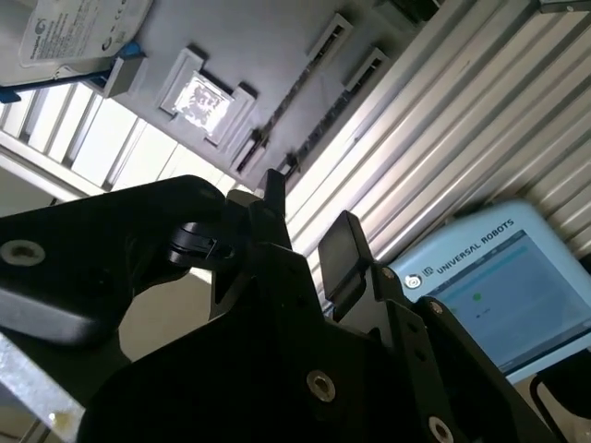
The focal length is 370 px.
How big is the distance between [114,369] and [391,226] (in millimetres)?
323

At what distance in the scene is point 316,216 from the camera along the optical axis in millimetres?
358

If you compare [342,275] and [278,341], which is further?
[342,275]

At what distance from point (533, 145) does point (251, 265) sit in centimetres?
32.6

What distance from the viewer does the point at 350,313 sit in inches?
4.52

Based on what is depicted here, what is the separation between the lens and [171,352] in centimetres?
6.6

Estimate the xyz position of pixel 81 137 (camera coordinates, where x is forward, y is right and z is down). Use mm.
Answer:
(325, -191, -75)

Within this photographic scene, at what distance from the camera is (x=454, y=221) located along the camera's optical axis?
331mm

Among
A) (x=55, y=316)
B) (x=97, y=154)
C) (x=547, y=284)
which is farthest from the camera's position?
(x=547, y=284)

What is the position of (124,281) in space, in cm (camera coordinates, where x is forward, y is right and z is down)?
(7.0, -3.3, 1.2)

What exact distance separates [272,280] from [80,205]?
4.7cm

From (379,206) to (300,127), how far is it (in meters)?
0.109

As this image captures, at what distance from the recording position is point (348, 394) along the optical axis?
0.065 metres

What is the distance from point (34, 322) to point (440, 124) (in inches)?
12.55

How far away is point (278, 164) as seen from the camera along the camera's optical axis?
1.068 ft

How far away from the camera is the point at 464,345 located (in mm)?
96

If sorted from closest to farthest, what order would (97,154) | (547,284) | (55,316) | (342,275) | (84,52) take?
(55,316)
(342,275)
(84,52)
(97,154)
(547,284)

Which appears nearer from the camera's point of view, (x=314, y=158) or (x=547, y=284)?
(x=314, y=158)

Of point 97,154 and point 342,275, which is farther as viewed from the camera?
point 97,154

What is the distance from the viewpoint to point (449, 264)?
34.3 cm

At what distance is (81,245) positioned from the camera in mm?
73

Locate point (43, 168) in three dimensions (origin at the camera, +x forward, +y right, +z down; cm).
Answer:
(34.3, -23.8, -5.0)

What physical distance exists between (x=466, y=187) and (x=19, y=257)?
348 millimetres
